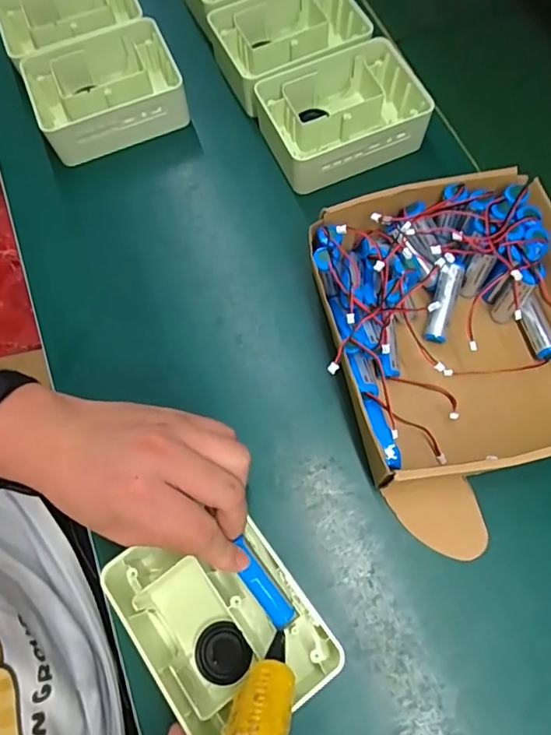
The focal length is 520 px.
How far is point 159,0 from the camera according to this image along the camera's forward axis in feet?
1.93

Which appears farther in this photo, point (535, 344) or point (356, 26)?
point (356, 26)

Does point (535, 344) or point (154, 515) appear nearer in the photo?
point (154, 515)

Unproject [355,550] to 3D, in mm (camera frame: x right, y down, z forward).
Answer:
(59, 136, 390)

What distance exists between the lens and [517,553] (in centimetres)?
38.2

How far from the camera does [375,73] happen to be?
0.52 metres

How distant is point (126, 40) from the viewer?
0.53 metres

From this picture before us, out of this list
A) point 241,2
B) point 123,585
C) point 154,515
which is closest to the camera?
point 154,515

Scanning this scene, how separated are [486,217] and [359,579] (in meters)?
0.29

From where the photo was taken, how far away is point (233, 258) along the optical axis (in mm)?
488

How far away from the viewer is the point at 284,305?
1.540 feet

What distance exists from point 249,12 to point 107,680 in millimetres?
642

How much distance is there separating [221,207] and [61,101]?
0.20 metres

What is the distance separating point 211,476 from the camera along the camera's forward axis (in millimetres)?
317

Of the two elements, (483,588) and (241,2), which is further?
(241,2)

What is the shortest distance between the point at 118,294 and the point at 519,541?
391 mm

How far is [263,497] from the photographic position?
0.41m

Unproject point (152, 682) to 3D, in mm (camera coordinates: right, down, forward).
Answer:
(-79, 203, 336)

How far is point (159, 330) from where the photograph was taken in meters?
0.47

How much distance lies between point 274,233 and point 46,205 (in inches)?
9.24

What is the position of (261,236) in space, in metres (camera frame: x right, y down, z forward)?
(-0.014, -0.125, 0.499)

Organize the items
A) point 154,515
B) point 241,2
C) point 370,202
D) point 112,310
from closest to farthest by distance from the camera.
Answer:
1. point 154,515
2. point 370,202
3. point 112,310
4. point 241,2

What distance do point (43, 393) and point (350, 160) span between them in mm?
337
